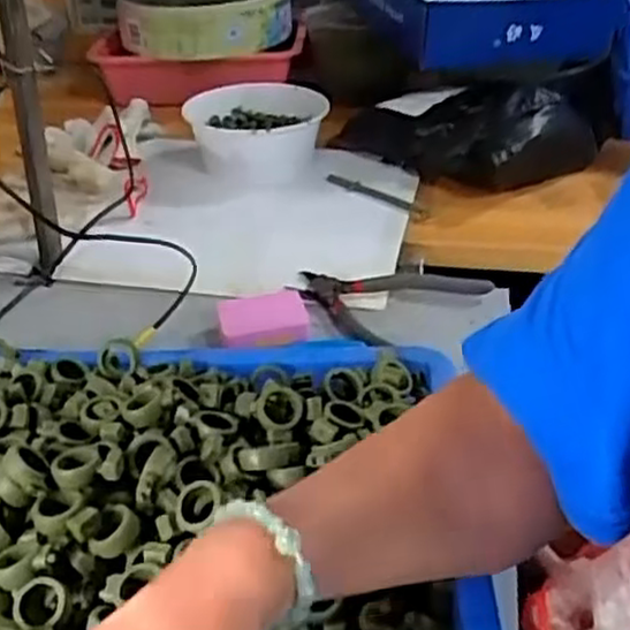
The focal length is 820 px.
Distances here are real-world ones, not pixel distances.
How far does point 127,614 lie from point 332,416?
213mm

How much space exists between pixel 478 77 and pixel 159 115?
1.541ft

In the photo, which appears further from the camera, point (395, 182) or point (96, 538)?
point (395, 182)

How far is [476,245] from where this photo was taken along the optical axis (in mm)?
849

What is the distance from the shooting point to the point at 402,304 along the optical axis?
74.1 centimetres

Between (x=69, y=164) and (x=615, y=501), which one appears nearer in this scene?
(x=615, y=501)

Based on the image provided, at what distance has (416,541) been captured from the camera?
0.357 meters

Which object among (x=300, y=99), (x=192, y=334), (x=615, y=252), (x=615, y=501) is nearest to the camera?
(x=615, y=252)

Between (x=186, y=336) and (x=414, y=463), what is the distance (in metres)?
0.409

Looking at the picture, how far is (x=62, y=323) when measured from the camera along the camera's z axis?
2.487 feet

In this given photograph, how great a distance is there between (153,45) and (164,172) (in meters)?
0.259

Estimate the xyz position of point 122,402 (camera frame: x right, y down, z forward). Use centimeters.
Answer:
(-11.6, 5.3, 49.2)

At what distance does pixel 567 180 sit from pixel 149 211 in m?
0.471

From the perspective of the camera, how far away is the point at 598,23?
38.83 inches

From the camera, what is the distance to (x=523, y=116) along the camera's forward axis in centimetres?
89.3

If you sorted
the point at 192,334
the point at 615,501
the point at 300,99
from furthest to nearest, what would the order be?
1. the point at 300,99
2. the point at 192,334
3. the point at 615,501

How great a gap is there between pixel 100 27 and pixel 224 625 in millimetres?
1458

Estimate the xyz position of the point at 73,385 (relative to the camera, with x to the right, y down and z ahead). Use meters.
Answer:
(-0.157, 0.046, 0.526)

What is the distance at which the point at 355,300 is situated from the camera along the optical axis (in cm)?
76.1

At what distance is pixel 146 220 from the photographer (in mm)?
890

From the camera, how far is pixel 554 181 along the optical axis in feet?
3.062

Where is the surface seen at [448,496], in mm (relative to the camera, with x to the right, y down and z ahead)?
(58, 79, 364)

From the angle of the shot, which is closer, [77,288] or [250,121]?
[77,288]
